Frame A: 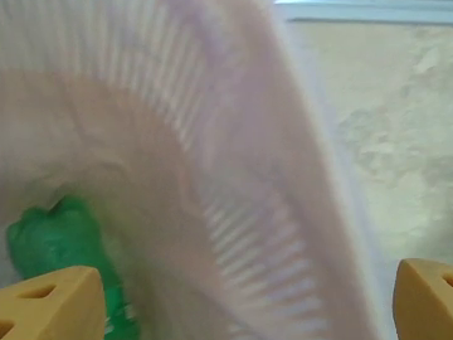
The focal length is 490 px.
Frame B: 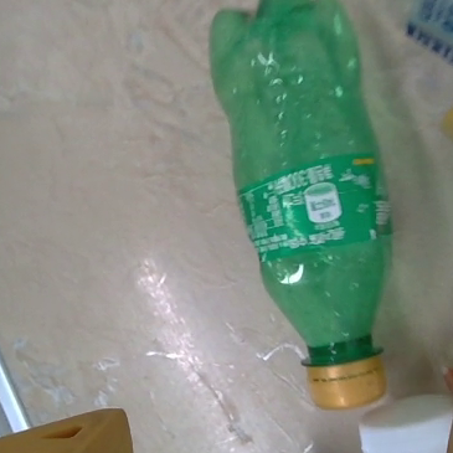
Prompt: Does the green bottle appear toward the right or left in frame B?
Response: right

